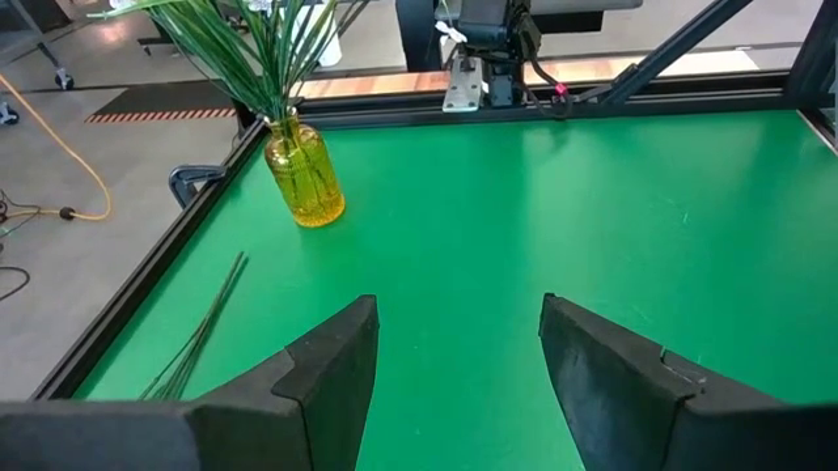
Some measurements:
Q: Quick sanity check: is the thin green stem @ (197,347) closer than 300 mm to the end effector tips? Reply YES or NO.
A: NO
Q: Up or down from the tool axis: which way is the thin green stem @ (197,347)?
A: down
